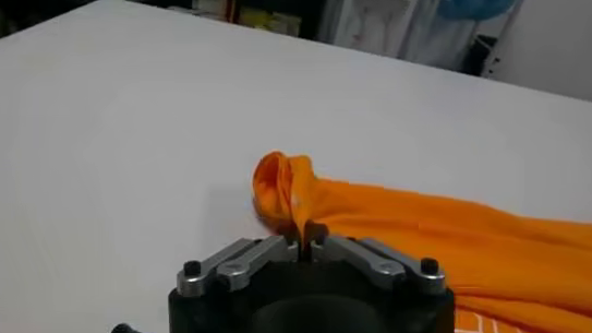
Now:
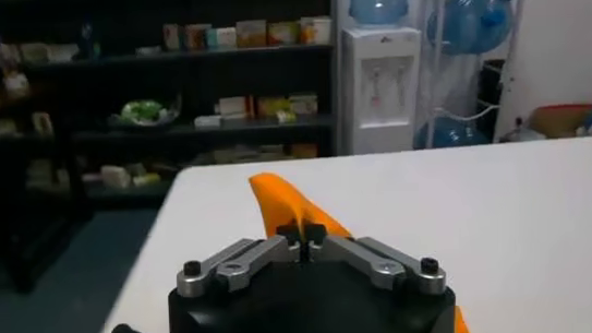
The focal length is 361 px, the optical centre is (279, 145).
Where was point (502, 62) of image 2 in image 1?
[494, 40]
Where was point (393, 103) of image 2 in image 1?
[375, 47]
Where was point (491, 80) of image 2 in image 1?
[478, 58]
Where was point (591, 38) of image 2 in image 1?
[587, 44]
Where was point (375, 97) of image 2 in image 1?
[358, 36]
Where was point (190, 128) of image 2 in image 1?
hidden
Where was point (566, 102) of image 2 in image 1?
hidden
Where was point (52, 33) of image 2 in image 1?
out of view
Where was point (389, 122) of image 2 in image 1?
hidden
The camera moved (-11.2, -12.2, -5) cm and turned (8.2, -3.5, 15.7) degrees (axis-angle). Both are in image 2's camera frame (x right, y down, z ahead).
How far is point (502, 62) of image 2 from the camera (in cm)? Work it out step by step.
Match in image 1: (494, 40)
Lens distortion: small
With the camera's turn undone = (494, 40) rotated by (-8.2, 3.5, -15.7) degrees = (485, 35)
Disparity in y = 35 − 62 = -27 px
Pixels from centre = 35 − 145 = -110 px
Depth = (focal length × move down − pixels from centre × move ahead) / disparity = (361 × (-12.2) − (-110) × (-5)) / (-27) = (-4404.2 − 550) / (-27) = -4954.2 / (-27) = 183.5 cm
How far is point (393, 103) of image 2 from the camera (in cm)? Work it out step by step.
Match in image 1: (375, 47)
Lens distortion: small
With the camera's turn undone = (375, 47) rotated by (-8.2, 3.5, -15.7) degrees = (372, 74)
Disparity in y = 74 − 103 = -29 px
Pixels from centre = 74 − 145 = -71 px
Depth = (focal length × move down − pixels from centre × move ahead) / disparity = (361 × (-12.2) − (-71) × (-5)) / (-29) = (-4404.2 − 355) / (-29) = -4759.2 / (-29) = 164.1 cm
